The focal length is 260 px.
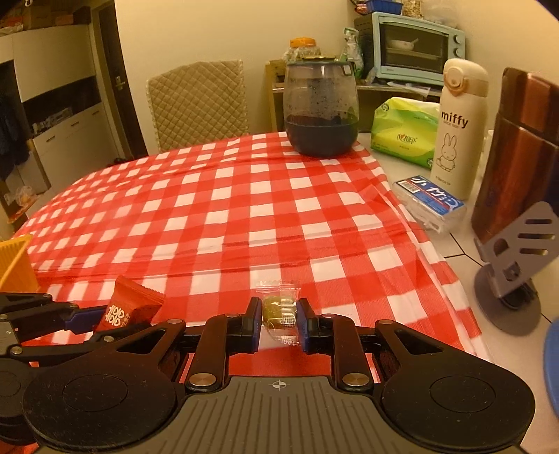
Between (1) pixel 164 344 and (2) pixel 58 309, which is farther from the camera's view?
(2) pixel 58 309

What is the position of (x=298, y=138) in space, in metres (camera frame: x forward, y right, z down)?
(0.406, 0.032, -0.169)

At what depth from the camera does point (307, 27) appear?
921 mm

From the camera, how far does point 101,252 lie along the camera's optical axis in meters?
0.283

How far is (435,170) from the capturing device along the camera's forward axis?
0.996 feet

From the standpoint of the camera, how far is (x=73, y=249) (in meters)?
0.298

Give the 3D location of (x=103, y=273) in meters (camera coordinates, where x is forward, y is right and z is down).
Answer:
(0.252, -0.202, 0.038)

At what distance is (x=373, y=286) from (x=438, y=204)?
0.422ft

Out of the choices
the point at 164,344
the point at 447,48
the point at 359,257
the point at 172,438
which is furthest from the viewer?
the point at 447,48

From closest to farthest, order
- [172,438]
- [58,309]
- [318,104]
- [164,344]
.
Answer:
[172,438], [164,344], [58,309], [318,104]

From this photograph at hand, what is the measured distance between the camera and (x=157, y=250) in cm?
27.4

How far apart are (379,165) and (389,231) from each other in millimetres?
160

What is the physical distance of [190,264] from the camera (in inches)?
9.93

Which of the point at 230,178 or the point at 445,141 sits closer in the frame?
the point at 445,141

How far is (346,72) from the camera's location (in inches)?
12.85

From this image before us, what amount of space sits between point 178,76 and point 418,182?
3.461ft

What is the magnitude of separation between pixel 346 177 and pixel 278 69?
0.868m

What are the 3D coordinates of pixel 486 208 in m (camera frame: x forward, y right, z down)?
(0.224, 0.235, -0.037)

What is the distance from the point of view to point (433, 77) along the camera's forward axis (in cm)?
80.2

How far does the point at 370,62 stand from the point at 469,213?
0.911m

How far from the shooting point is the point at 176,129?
1014 mm

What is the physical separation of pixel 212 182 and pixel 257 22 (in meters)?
1.070
